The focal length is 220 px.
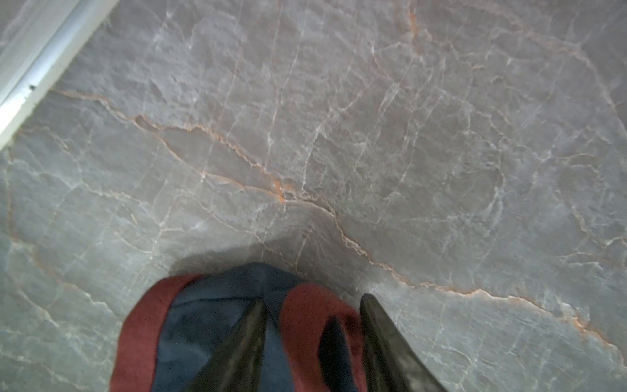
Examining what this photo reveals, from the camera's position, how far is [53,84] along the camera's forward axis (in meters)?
0.095

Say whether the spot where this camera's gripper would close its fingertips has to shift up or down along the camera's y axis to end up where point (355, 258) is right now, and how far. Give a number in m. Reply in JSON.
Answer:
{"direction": "up", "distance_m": 0.020}

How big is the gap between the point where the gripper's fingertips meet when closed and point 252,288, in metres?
0.027

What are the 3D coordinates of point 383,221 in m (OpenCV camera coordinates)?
(0.033, 0.014, 0.103)

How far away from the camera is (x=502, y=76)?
0.319 feet

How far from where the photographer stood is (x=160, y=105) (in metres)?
0.096

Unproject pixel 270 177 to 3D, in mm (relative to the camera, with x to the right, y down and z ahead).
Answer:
(-19, -5, 100)

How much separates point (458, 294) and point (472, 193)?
47 millimetres

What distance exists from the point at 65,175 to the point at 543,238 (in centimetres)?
22.4

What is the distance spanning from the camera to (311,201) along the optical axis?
101 mm

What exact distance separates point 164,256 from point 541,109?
18.4cm

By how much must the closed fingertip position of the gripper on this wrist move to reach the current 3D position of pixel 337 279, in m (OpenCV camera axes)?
(0.013, -0.010, 0.011)

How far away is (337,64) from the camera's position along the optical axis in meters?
0.096

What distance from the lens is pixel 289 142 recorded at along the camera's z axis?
98 millimetres

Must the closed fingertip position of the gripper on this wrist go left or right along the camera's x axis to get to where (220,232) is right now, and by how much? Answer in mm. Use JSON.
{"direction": "left", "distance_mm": 42}

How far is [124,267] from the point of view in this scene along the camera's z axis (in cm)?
10.3

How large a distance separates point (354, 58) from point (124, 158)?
0.363 feet

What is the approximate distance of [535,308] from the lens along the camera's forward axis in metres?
0.108

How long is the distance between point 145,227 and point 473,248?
15.5cm

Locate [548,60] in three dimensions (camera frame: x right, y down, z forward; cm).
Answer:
(10.5, -5.3, 9.7)

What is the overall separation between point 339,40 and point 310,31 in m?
0.013

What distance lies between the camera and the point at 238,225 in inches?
4.00
